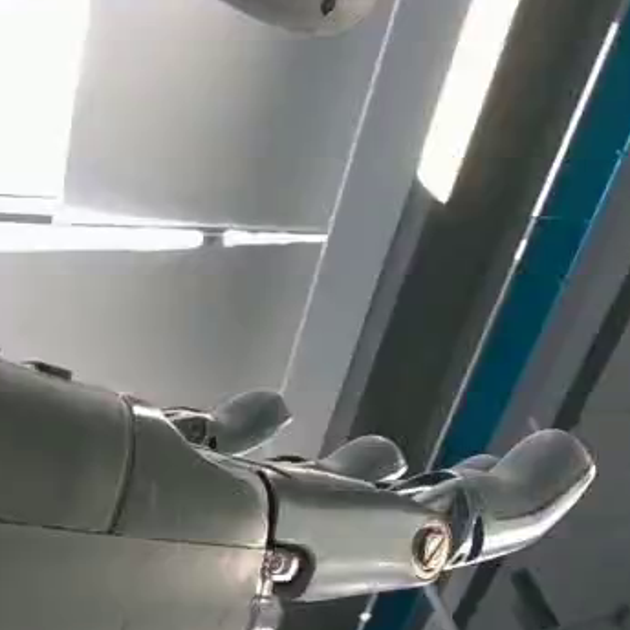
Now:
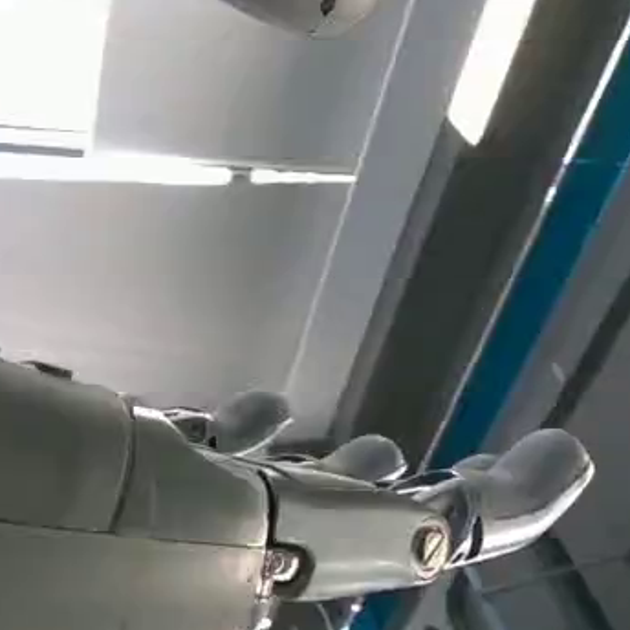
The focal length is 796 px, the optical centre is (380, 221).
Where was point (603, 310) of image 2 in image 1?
[577, 364]
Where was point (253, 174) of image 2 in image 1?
[225, 236]
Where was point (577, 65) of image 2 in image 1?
[543, 121]
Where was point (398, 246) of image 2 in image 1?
[371, 304]
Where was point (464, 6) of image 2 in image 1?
[430, 67]
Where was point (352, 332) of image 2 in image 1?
[327, 393]
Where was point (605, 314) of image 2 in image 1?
[579, 368]
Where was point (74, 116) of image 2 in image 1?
[42, 181]
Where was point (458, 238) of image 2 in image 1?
[431, 295]
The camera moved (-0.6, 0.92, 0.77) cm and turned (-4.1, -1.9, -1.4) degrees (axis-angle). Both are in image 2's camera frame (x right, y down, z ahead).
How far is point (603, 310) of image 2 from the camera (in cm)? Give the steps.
Same point in image 1: (577, 364)
Lens distortion: small
Without the rotation = (577, 364) rotated by (4.1, 1.9, 1.4) degrees = (600, 312)
Parallax in x = 600 - 603 = -3 px, too small to triangulate
Depth by eye ~ 215.8 cm
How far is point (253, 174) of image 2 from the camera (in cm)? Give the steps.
Same point in image 1: (225, 236)
Lens distortion: small
Without the rotation = (225, 236) rotated by (4.1, 1.9, 1.4) degrees = (252, 176)
Parallax in y = 176 - 174 = 2 px, too small to triangulate
Depth by eye ~ 309.0 cm
